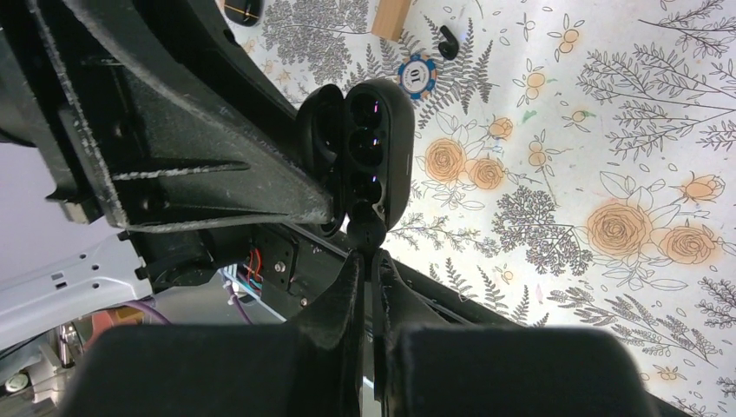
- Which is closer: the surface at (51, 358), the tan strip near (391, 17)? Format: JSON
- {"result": "tan strip near (391, 17)"}
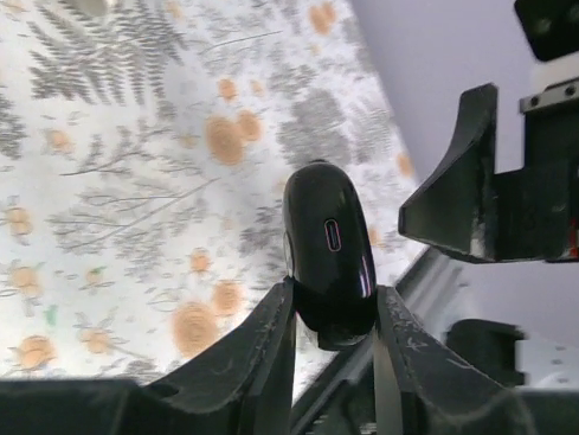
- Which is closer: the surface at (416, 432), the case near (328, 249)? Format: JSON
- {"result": "surface at (416, 432)"}
